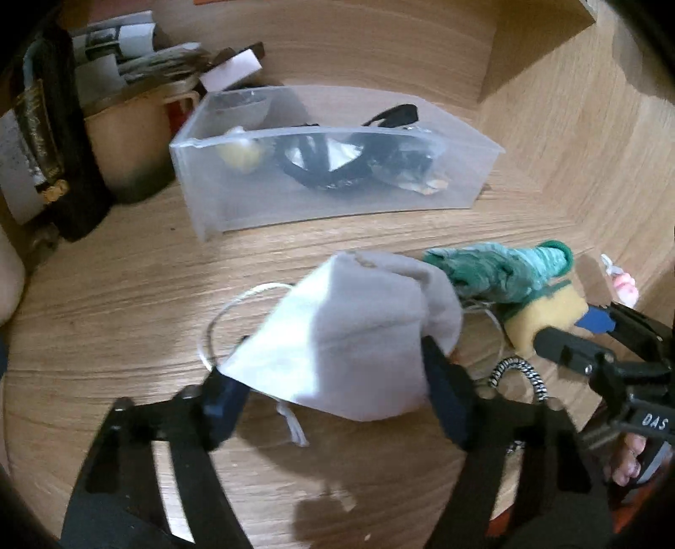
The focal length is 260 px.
### closest to cam between the point at (219, 221) and the point at (307, 473)? Answer in a sentence.
Out of the point at (219, 221) and the point at (307, 473), closest to the camera is the point at (307, 473).

### how far is it the grey-white soft cloth pouch at (355, 334) to the point at (163, 341)
Answer in a sentence.
The distance of the grey-white soft cloth pouch at (355, 334) from the point at (163, 341) is about 10.9 cm.

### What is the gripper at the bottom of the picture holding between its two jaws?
It is holding a soft cloth drawstring pouch.

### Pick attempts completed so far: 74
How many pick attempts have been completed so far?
So far, 74 pick attempts have been completed.

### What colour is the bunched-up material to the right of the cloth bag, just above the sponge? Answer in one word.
Green

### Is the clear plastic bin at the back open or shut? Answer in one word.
Open

